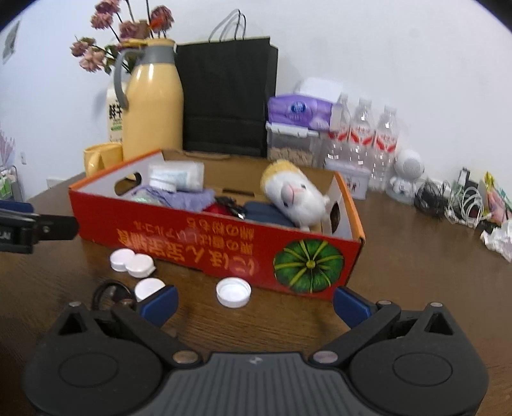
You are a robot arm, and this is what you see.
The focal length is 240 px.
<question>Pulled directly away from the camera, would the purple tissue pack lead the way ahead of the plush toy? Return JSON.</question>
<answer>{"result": "yes"}</answer>
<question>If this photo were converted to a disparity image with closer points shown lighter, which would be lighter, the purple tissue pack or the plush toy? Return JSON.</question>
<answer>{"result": "the plush toy"}</answer>
